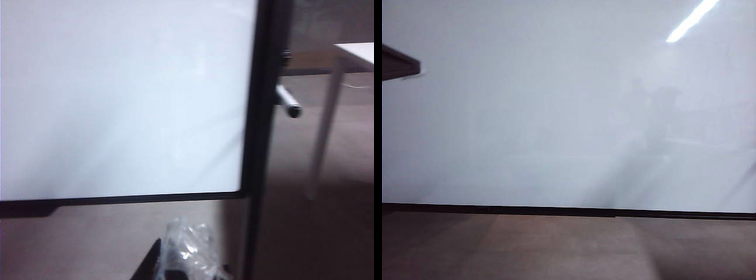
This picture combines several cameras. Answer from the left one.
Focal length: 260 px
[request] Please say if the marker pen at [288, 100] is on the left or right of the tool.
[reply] right
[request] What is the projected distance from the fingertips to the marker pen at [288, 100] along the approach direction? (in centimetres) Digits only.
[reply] 28.3
